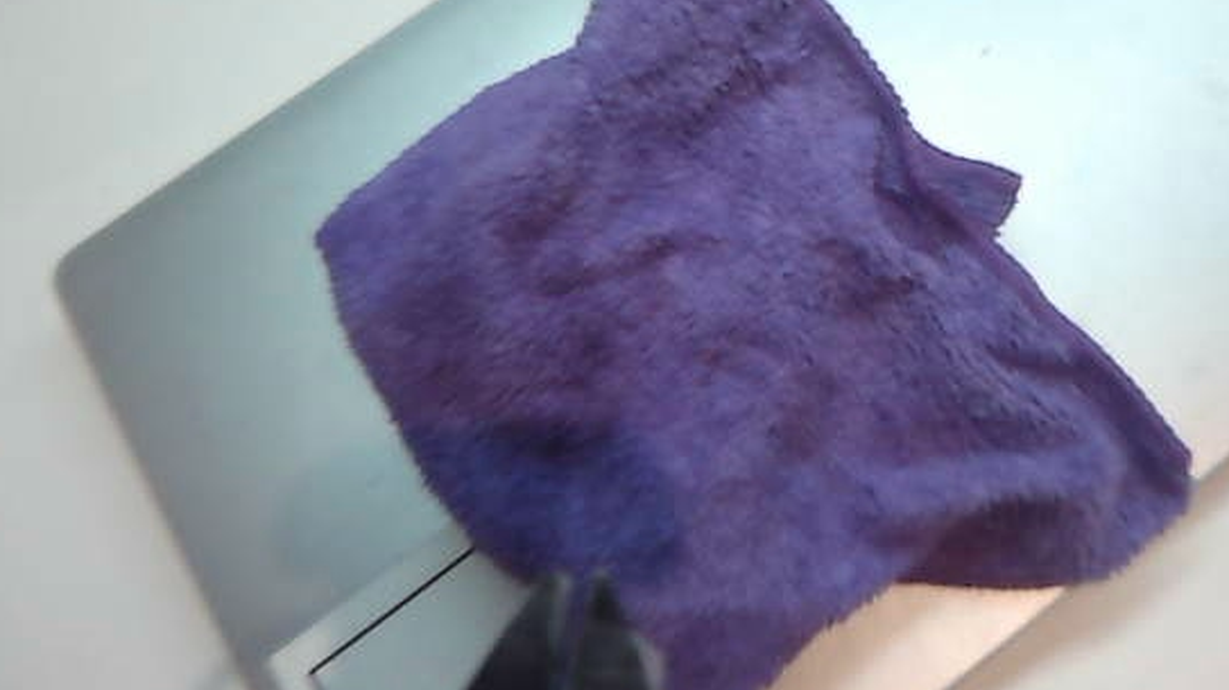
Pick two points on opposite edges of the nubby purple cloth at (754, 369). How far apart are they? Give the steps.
Real size ≈ 15.3 cm
Edge pixels: (488, 88), (957, 584)
Size in pixels = √((957 − 488)² + (584 − 88)²) = 683 px
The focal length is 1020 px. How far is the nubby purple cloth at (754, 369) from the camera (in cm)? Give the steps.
Distance = focal length × real size ÷ size in pixels = 1020 × 15.3 ÷ 683 = 22.8 cm
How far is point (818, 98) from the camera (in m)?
0.221
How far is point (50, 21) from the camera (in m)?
0.359
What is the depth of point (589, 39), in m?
0.214
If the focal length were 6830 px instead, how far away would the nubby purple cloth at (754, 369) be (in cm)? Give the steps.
Distance = focal length × real size ÷ size in pixels = 6830 × 15.3 ÷ 683 = 153.0 cm
